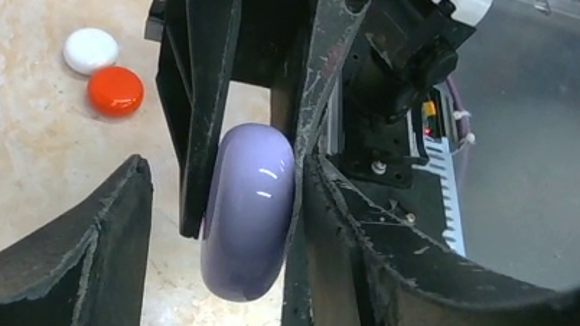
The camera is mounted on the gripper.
Input: How wide must the gripper open to fit around the red disc @ (117, 90)?
Output: About 4.7 centimetres, judging by the image.
Input: How wide must the gripper open to fit around the white disc @ (91, 49)?
Output: About 4.7 centimetres, judging by the image.
Input: Report the depth value at the white disc @ (91, 49).
Output: About 51.0 centimetres.
Input: How far back from the lens is the red disc @ (117, 90)?
Output: 48.8 centimetres or so.
Input: Estimate the true distance between the white disc @ (91, 49) and the red disc @ (117, 90).
Output: Around 5.1 centimetres.
